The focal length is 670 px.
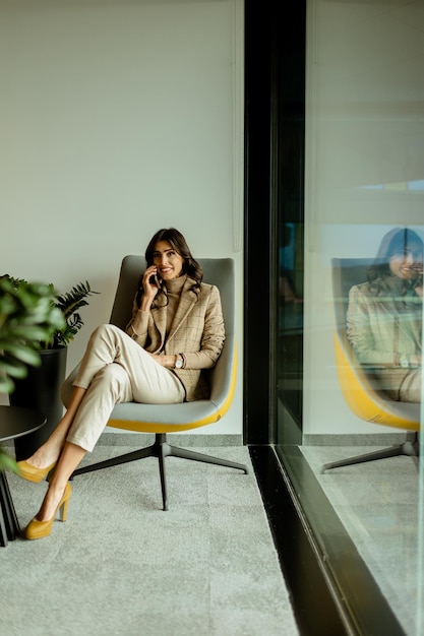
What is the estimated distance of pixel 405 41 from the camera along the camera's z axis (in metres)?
1.32

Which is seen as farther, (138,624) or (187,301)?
(187,301)

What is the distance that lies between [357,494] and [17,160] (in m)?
2.47

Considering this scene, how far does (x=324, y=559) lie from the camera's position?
6.74ft

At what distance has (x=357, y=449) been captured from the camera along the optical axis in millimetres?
1739

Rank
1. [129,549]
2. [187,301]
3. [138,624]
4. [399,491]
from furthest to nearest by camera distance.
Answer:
[187,301], [129,549], [138,624], [399,491]

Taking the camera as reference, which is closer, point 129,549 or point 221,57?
point 129,549

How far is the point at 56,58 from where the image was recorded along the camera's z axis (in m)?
3.35

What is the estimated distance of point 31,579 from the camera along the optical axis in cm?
196

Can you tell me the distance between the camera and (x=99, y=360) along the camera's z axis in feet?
8.63

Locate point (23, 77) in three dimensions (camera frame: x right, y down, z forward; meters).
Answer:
(-0.94, -1.20, 3.36)

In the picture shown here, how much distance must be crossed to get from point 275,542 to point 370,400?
0.86 meters

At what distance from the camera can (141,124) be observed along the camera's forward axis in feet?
11.1

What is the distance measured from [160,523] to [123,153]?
186 centimetres

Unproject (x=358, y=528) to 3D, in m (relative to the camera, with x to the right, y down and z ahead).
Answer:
(0.38, 0.55, 1.76)

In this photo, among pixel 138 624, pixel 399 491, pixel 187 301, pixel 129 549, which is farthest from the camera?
pixel 187 301

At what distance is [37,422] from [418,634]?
1439 millimetres

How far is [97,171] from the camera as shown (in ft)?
11.2

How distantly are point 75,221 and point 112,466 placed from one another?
4.11 feet

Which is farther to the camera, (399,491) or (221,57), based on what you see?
(221,57)

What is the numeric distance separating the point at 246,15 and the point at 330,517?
244 centimetres

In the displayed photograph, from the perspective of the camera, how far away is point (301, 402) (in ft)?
9.09

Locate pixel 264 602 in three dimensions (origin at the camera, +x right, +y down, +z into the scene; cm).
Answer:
(14, 77, 182)
